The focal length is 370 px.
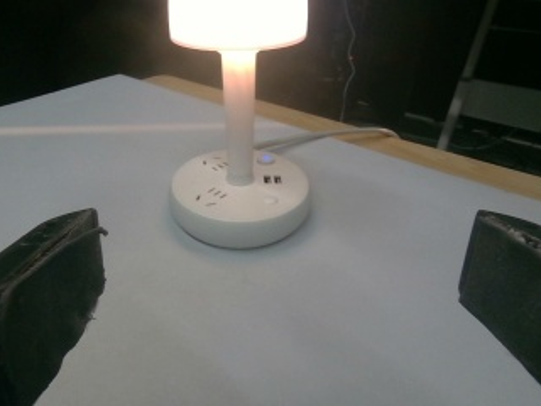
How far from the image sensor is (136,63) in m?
0.685

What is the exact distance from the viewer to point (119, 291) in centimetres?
23.8

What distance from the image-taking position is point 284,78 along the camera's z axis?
70.24 inches

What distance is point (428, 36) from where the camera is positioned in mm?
1550

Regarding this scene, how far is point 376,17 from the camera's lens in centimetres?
161.1

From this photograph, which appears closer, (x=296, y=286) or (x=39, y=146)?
(x=296, y=286)

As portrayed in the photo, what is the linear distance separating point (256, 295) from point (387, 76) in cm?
168.3

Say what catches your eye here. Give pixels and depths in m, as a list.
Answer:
- bright shade (237, 21): 0.209 m

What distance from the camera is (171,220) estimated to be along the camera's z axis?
303 mm

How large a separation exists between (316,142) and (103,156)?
0.793ft

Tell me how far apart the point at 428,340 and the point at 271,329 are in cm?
9.3

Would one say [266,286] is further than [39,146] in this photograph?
No

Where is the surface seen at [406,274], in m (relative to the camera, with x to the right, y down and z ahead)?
(0.096, 0.051, 0.268)

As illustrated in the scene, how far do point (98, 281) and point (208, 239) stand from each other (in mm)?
190

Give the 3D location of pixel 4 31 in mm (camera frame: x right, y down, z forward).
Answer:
(-393, -254, 510)

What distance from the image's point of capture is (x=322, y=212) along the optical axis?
325mm

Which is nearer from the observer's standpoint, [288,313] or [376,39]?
[288,313]

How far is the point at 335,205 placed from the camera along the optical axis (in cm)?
33.4
